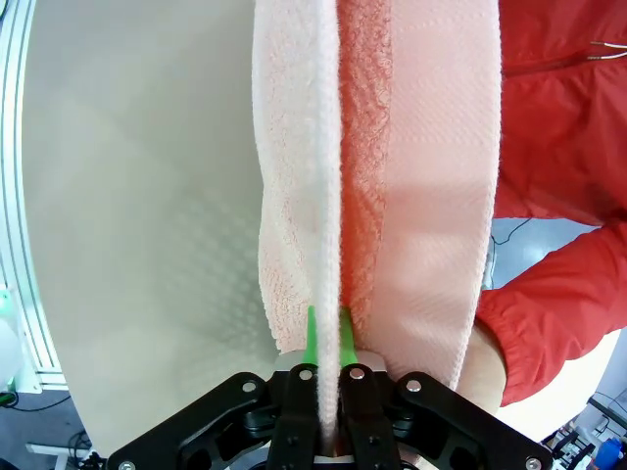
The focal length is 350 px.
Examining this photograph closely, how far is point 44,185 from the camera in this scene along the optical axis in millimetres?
368

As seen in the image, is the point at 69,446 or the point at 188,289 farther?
the point at 69,446

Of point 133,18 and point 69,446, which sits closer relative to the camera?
point 133,18

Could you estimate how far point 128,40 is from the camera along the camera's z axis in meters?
0.357

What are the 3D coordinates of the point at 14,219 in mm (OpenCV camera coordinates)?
(-541, -39, 470)

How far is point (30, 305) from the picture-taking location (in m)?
0.514

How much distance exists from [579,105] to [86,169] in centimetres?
60.1

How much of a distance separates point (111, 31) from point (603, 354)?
1861 millimetres

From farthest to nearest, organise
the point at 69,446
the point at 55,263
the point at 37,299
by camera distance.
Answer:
the point at 69,446, the point at 37,299, the point at 55,263

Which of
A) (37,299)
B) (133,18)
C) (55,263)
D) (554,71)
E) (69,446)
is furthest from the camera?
(69,446)

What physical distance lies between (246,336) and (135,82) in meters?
0.395

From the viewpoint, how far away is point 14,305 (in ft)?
1.635

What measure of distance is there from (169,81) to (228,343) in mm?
382

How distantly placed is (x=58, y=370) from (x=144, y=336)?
0.321m

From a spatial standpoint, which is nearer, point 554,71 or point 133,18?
point 554,71

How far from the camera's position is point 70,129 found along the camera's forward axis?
0.363 m

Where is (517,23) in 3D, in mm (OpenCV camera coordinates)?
(255, -274, 332)

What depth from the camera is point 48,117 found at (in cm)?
34.6

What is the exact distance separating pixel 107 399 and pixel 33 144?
16.03 inches

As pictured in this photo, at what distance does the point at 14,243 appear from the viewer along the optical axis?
0.478m

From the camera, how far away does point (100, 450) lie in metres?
0.490

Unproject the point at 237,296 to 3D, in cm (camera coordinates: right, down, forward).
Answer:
(-11.2, 7.9, 50.0)

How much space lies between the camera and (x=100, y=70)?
35.6cm
